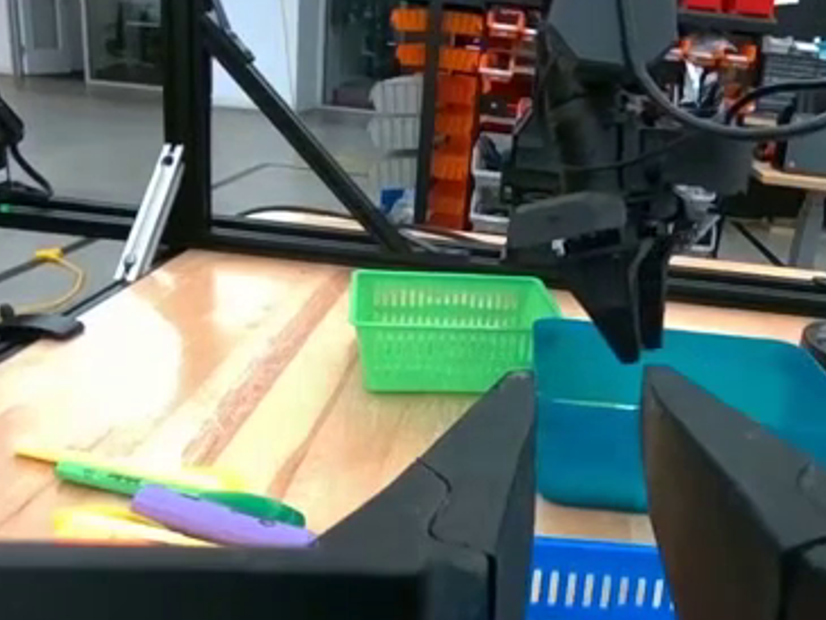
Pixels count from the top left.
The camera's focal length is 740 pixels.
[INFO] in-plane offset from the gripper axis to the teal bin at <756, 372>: Right by 15.4 cm, then down by 18.0 cm.
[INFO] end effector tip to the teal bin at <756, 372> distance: 41.5 cm.
